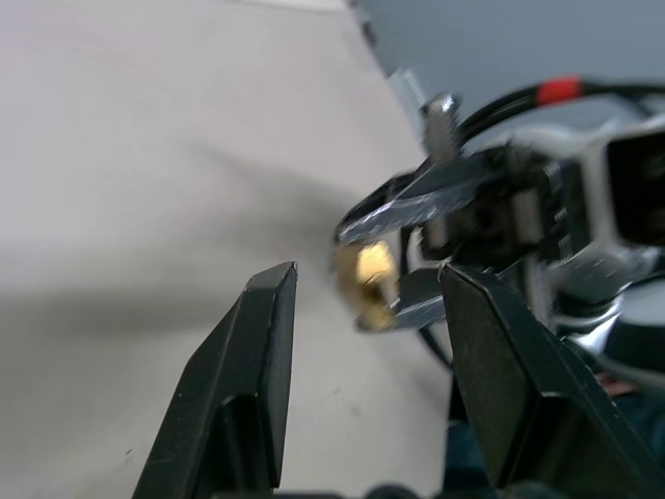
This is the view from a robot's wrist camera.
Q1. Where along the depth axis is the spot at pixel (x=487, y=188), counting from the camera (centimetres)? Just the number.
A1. 15.0

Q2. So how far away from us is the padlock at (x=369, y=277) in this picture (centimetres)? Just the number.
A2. 10.9

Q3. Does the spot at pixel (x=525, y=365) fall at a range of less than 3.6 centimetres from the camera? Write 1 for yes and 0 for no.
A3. 0

